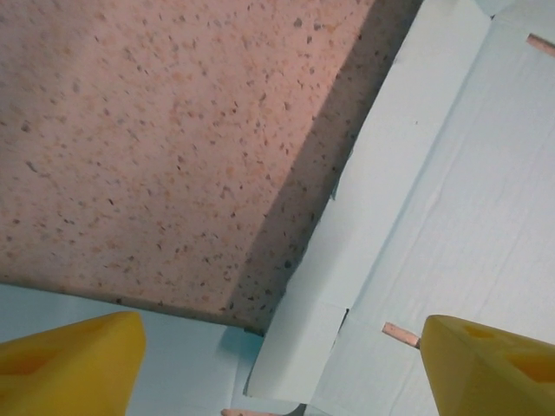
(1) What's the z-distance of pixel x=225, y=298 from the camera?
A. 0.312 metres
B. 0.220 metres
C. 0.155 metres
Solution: C.
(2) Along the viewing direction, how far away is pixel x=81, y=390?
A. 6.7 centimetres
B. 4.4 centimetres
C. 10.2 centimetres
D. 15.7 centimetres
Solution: A.
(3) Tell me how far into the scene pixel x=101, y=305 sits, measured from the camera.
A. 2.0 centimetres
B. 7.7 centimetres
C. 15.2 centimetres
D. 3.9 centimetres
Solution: C.
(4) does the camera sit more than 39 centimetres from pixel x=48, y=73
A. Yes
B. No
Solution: B.
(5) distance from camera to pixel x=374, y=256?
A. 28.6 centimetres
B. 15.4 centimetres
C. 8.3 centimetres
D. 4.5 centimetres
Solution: B.
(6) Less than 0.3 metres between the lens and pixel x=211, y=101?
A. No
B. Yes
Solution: B.
